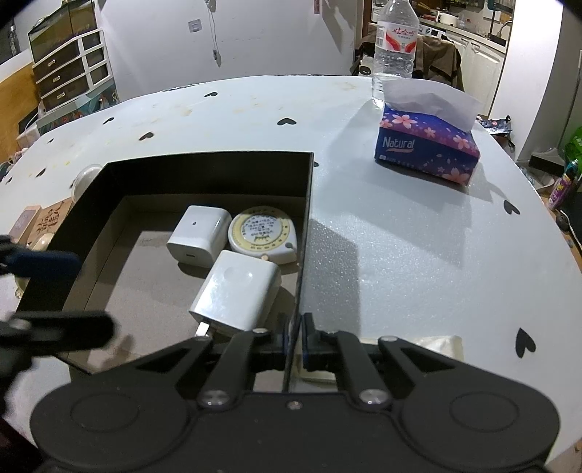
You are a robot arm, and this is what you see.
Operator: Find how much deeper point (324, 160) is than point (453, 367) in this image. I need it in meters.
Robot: 0.233
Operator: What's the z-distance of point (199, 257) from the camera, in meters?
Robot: 0.196
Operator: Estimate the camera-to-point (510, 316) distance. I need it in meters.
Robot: 0.172
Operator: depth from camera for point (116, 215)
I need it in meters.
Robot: 0.224
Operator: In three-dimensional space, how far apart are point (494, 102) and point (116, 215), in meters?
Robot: 2.032
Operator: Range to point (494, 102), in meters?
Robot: 1.228
